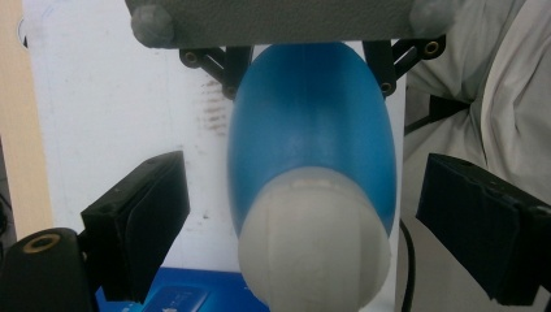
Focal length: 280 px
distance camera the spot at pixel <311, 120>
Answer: ~0.070 m
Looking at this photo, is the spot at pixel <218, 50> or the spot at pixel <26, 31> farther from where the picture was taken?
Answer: the spot at pixel <26, 31>
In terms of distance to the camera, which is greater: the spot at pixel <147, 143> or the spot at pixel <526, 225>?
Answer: the spot at pixel <147, 143>
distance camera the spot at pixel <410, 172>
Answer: ~0.476 m
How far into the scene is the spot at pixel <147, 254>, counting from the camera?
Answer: ~0.088 m
